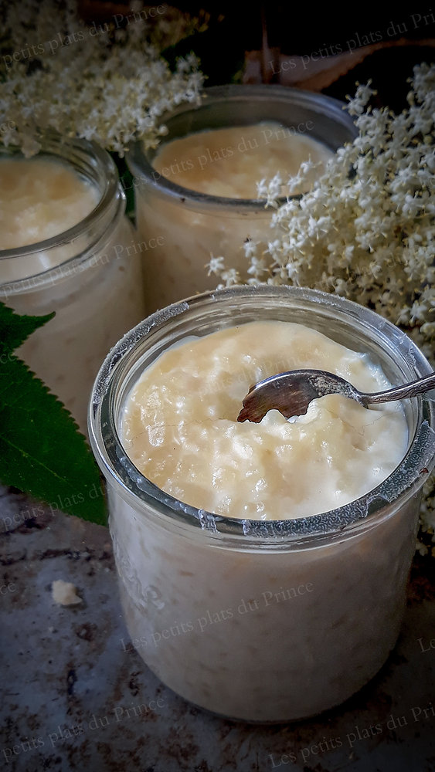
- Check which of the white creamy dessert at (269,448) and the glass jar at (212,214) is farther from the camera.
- the glass jar
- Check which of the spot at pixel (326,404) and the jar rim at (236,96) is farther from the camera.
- the jar rim at (236,96)
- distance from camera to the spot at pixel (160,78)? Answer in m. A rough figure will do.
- about 0.33 meters
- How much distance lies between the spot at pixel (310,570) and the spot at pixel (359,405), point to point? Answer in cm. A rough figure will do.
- about 4 centimeters
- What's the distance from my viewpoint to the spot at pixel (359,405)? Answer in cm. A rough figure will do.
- about 26 centimeters
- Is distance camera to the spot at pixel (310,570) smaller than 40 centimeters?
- yes
